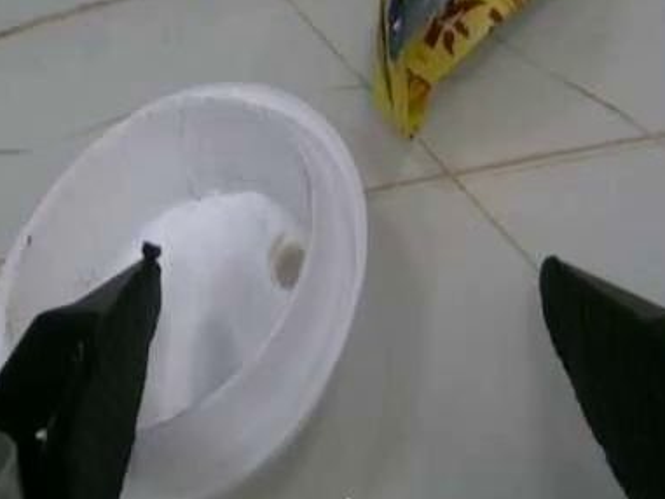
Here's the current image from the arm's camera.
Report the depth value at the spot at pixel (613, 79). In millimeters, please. 165
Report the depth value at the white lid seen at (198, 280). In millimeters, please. 169
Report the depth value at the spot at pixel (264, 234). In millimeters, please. 170
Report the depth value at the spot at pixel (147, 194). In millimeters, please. 180
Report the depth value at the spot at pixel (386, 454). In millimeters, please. 124
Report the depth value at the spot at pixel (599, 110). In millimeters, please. 160
